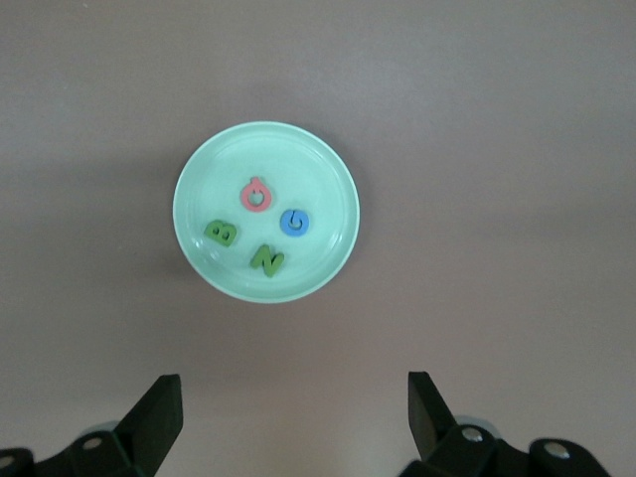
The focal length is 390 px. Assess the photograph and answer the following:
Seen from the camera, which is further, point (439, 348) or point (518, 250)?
point (439, 348)

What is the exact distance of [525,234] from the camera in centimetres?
46.1

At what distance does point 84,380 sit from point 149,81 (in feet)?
1.226

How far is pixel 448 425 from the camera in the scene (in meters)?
0.113

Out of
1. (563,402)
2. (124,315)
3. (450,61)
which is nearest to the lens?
(450,61)

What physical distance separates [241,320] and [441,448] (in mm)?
397

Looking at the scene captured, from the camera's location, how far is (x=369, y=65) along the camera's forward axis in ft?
1.306

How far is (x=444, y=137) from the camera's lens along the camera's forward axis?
42.3 centimetres

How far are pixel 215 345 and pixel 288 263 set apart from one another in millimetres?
145

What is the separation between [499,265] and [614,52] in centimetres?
25.9

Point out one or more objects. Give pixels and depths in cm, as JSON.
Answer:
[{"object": "mint green plate", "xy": [266, 138], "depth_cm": 40.6}]

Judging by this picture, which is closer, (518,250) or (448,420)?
(448,420)

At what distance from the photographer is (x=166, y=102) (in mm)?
398

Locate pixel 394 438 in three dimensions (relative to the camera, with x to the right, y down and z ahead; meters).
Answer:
(0.104, 0.280, 0.538)

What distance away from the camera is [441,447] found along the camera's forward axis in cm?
10.0

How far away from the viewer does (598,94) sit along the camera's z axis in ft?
1.375

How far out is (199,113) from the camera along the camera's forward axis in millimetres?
403

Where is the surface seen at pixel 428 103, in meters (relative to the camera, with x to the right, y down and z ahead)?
(0.117, -0.147, 0.412)
